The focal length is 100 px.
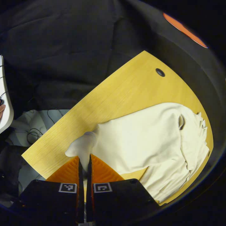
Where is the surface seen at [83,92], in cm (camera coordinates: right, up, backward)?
(-29.4, 24.7, -98.0)

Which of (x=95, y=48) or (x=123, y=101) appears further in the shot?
(x=95, y=48)

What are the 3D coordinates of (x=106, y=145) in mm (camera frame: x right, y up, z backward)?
(-13, -91, -234)

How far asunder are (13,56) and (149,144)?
0.852 m

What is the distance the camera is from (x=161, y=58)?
1.495 ft

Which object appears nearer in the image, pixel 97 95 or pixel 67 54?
pixel 97 95

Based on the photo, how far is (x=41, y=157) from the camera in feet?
0.596

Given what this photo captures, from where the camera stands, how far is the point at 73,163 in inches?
4.18

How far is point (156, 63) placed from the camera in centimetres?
43.9

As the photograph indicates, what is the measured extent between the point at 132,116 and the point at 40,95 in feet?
3.044

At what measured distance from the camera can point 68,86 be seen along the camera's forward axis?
0.834 metres

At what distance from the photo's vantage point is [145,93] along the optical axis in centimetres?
33.3

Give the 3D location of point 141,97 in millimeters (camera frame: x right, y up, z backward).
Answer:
(97, 59, -323)

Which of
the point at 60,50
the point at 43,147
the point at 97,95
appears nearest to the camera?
the point at 43,147

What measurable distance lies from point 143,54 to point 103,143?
0.528 metres

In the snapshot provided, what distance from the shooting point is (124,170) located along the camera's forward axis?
221 mm

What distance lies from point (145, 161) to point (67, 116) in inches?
10.07

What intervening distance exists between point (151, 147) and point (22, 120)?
47.30 inches

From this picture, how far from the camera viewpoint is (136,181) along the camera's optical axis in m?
0.069

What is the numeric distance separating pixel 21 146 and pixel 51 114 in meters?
0.647

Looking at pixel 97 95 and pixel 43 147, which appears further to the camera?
pixel 97 95

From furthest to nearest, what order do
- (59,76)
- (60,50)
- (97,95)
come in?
1. (59,76)
2. (60,50)
3. (97,95)

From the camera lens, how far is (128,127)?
0.266 metres
